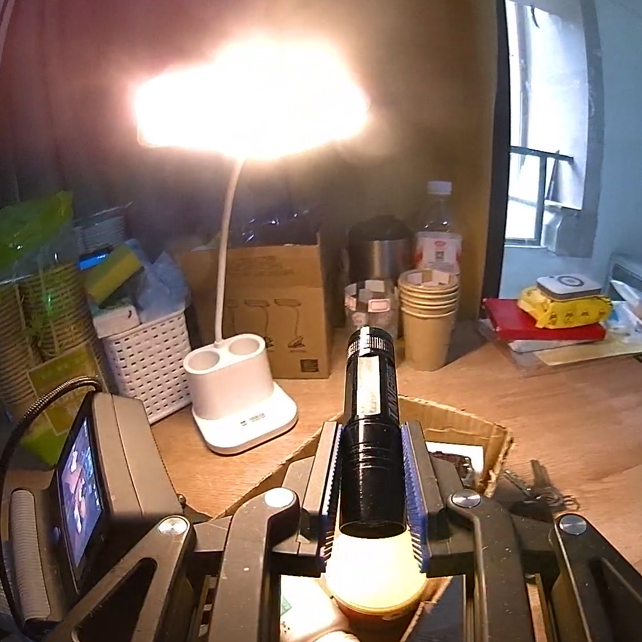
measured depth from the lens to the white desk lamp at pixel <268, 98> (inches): 6.8
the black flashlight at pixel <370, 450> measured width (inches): 0.8
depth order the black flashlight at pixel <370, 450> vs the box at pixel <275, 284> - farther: box
